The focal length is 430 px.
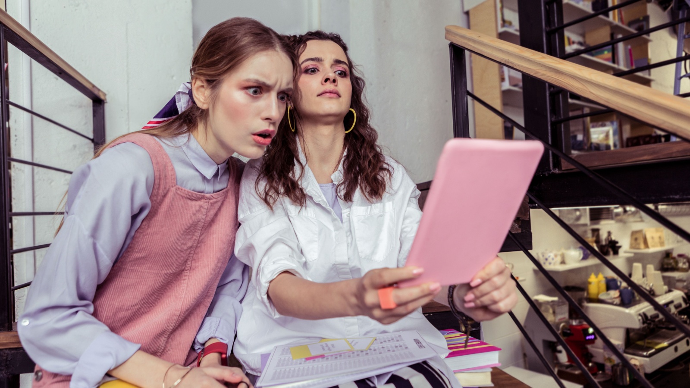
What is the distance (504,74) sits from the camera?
11.2 feet

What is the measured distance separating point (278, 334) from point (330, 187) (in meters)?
0.45

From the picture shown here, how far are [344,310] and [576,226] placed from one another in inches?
156

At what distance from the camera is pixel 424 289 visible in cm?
63

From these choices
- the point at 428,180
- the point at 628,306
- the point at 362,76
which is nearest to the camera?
the point at 362,76

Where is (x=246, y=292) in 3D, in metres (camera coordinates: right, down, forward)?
(-0.31, 0.31, 1.32)

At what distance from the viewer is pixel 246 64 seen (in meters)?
1.05

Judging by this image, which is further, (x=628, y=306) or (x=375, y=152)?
(x=628, y=306)

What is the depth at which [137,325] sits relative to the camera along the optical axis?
40.1 inches

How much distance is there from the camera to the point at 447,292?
101 cm

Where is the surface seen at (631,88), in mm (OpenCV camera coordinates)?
(550, -203, 817)

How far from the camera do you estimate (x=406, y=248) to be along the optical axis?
1246 mm

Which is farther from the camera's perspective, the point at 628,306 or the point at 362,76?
the point at 628,306

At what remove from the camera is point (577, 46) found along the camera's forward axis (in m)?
4.09

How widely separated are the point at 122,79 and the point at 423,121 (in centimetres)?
177

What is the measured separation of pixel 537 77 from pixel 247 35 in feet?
2.40

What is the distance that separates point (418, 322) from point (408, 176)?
463mm

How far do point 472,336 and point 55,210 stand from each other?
179 cm

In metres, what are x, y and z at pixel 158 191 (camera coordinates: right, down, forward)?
(-0.44, -0.01, 1.00)

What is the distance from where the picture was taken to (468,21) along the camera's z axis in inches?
137

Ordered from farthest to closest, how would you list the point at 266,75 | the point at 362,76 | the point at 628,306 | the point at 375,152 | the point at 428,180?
the point at 628,306, the point at 428,180, the point at 362,76, the point at 375,152, the point at 266,75

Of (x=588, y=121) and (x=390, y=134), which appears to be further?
(x=588, y=121)

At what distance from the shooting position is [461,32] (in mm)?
1367
